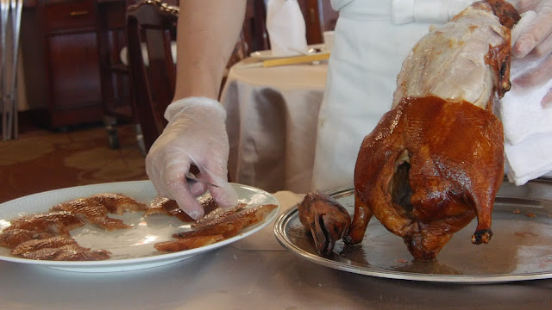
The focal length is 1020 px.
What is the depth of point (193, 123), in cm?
146.8
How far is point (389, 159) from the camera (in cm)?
119.8
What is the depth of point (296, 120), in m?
2.12
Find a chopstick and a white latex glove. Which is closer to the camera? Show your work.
Chopstick: pixel (288, 60), depth ≈ 249.8 cm
White latex glove: pixel (189, 150), depth ≈ 140.9 cm
Comparison: 140.9 < 249.8
Closer to the camera: white latex glove
